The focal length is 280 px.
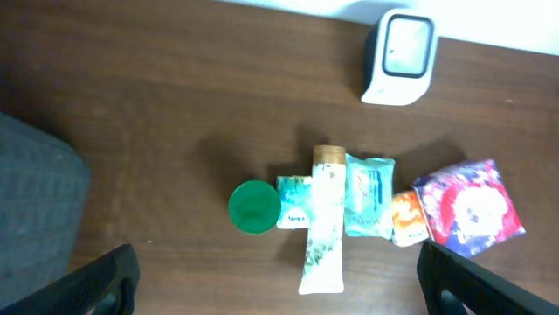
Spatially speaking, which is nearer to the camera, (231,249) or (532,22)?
(231,249)

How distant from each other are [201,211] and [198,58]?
9.38 inches

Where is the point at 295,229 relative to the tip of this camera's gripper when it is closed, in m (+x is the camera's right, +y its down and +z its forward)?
(0.024, 0.076, 0.341)

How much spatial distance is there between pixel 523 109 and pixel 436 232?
12.11 inches

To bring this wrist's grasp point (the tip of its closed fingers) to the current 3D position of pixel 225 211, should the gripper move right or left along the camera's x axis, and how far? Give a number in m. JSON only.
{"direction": "left", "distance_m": 0.081}

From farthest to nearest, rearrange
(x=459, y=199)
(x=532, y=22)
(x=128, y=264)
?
1. (x=532, y=22)
2. (x=459, y=199)
3. (x=128, y=264)

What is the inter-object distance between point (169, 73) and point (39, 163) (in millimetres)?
214

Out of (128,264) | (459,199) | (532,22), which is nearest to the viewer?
(128,264)

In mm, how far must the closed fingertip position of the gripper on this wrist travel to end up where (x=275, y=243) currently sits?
348

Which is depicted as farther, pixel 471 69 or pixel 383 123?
pixel 471 69

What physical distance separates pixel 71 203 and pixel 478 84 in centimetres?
67.7

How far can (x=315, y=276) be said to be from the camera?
393 millimetres

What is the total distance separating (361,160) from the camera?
0.443m

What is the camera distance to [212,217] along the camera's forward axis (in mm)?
422

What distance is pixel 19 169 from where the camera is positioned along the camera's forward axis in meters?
0.265

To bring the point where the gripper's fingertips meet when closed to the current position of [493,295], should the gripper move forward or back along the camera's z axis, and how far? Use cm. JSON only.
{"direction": "back", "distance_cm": 3.1}

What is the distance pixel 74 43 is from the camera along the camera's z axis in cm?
42.5

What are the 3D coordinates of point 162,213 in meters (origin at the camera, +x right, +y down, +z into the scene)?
(-0.173, 0.081, 0.413)

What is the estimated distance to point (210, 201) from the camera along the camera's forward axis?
424mm

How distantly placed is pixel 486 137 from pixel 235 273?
0.484 meters

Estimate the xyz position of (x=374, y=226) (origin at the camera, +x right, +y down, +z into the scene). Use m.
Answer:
(0.137, 0.099, 0.413)

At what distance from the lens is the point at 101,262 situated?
3.07 inches

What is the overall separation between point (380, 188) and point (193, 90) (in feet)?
1.053

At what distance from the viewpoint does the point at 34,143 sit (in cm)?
29.5

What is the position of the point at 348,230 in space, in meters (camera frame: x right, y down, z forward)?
(0.099, 0.106, 0.415)

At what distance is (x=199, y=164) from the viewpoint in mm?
429
